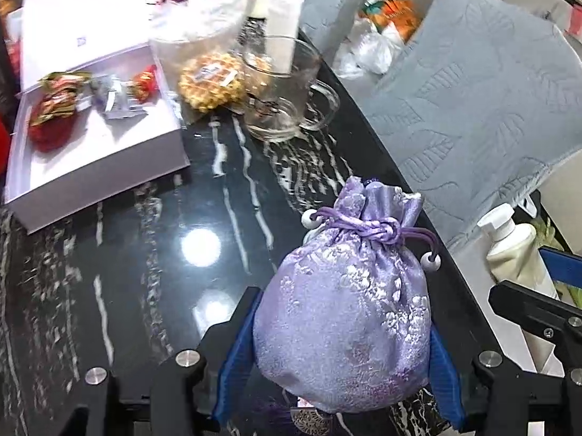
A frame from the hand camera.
(1) If you measured straight from the lilac brocade sachet @ (344,314) to the white box @ (96,24) with a ruler, what would you get (cm)? Digits only.
Solution: 54.2
(2) Does the lilac brocade sachet measure wider than 7 centimeters across? Yes or no?
Solution: no
(3) How far from the camera would you say the white box is (cm)? Digits only.
Solution: 33.6
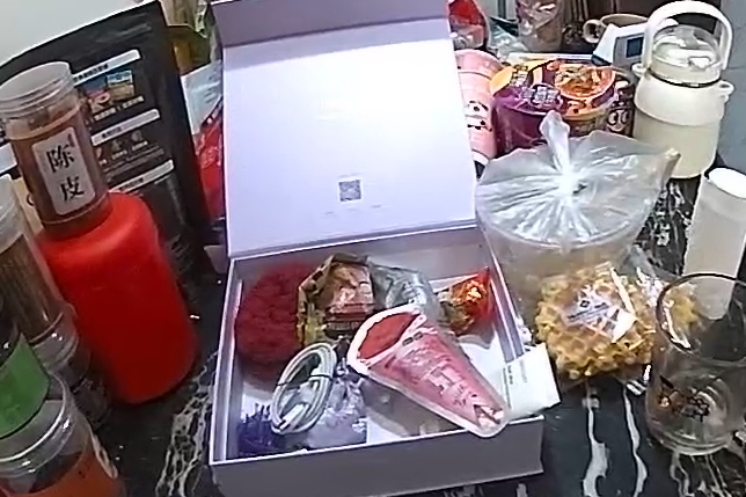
(4) If you measured straight from the white kettle @ (681,100) to the red canister @ (115,272) with a ruler, what would you get (cm)? Digits only.
Solution: 56.1
(5) Does the pink cone-shaped packet measure wider than 10 centimeters across? Yes or no?
Solution: no
(6) How far from the camera would you say the white kettle is (cm)? Digits only.
Solution: 68.8
